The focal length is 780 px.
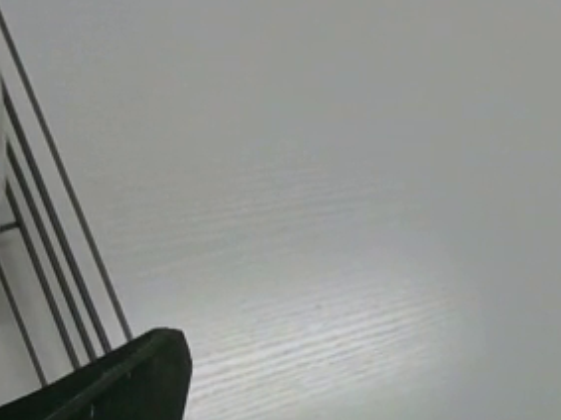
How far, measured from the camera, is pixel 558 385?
18.17 inches

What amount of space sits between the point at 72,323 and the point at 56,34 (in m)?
0.165

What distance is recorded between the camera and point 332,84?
495 millimetres

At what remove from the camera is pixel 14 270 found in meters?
0.423

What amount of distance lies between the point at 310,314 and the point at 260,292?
0.031 meters

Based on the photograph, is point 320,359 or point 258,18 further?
point 258,18

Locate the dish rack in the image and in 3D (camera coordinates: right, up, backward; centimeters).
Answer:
[64,220], at (-11.1, -0.6, -43.5)

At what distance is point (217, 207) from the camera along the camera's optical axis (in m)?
0.455

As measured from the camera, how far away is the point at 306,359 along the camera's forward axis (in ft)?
1.435

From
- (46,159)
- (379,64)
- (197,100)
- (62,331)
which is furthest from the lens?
(379,64)

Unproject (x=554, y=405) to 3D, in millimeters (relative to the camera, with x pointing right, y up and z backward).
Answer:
(168, -121, -458)

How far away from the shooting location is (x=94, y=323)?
1.377ft

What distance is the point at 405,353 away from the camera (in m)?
0.449

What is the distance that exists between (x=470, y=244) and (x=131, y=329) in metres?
0.208

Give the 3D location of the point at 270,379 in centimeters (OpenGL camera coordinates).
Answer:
(-0.4, -9.3, -43.0)

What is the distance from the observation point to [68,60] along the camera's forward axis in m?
0.464

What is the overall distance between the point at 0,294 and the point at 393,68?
0.267m

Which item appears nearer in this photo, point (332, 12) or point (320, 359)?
point (320, 359)
